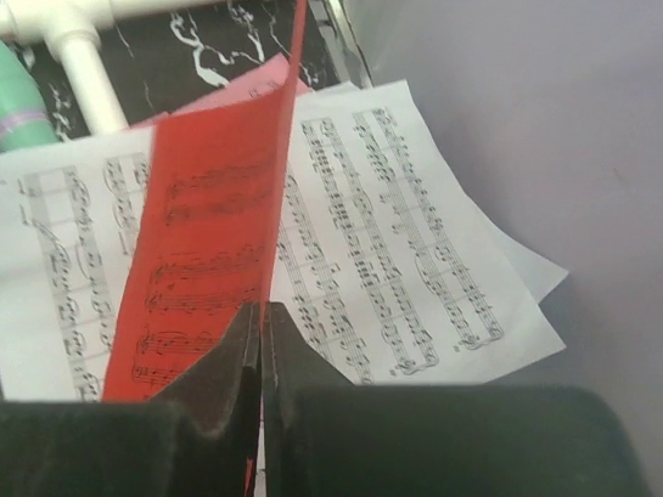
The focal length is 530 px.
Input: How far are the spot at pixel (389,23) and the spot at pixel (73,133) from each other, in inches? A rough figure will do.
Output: Just about 10 inches.
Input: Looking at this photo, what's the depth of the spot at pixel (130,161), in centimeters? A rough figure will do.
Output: Approximately 31 centimeters.
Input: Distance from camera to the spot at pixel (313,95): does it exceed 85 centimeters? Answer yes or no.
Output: No.
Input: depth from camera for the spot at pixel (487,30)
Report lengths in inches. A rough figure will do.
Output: Its depth is about 13 inches.
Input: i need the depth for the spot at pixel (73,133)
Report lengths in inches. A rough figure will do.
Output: The camera is 13 inches from the spot at pixel (73,133).
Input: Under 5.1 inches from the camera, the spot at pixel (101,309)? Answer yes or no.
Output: No.
